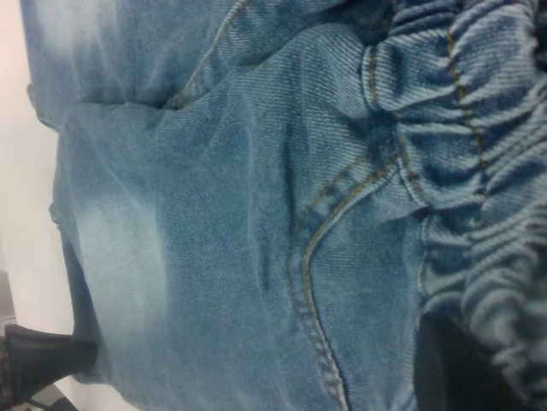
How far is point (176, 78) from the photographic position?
0.256 m

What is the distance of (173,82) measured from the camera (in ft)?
0.847

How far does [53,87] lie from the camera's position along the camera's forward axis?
1.381 feet

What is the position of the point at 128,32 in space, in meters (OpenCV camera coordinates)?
(-0.079, -0.101, 0.298)

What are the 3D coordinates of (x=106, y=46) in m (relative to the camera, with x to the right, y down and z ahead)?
(-0.101, -0.102, 0.326)

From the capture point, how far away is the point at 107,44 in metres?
0.324

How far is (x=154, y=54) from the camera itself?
275 mm

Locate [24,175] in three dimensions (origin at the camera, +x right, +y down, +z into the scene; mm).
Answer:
(-292, -42, 628)

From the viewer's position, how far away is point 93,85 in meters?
0.352

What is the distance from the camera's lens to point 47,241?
1.923 ft

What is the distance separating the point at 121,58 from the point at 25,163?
364mm

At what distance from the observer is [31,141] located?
1.885 ft

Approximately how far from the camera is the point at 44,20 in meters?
0.409

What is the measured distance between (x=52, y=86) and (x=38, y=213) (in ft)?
0.728
